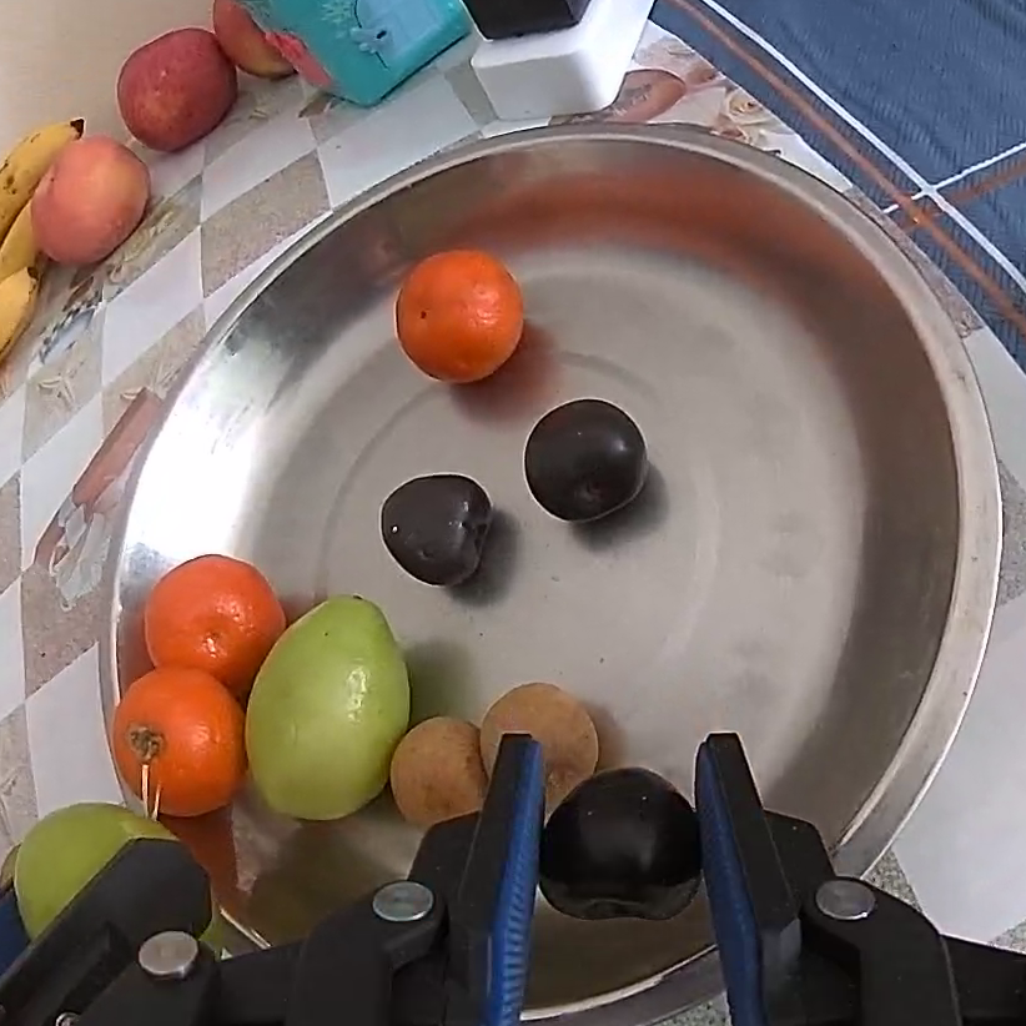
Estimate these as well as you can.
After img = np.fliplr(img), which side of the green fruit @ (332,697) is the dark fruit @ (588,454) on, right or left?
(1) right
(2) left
2
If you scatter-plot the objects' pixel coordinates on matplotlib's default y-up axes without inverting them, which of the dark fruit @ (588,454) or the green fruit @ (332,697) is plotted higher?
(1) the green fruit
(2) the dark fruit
1
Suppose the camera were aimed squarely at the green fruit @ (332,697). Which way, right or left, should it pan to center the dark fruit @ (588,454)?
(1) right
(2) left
1
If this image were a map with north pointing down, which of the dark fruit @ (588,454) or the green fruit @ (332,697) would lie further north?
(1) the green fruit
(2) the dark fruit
1
